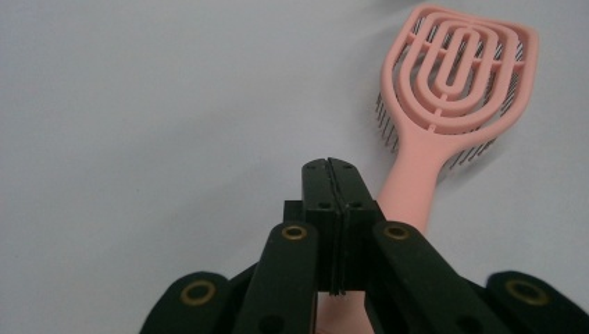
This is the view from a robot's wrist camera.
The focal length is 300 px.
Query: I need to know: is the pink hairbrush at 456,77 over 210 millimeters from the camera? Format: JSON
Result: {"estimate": false}
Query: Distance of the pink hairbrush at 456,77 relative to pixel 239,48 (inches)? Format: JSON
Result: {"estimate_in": 5.5}
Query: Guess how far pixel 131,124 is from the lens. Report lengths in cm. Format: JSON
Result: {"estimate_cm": 17.1}
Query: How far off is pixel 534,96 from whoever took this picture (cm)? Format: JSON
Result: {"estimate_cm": 20.4}
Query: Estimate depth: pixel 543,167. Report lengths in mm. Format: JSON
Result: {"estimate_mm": 174}
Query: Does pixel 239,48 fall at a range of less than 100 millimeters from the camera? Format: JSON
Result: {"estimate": false}
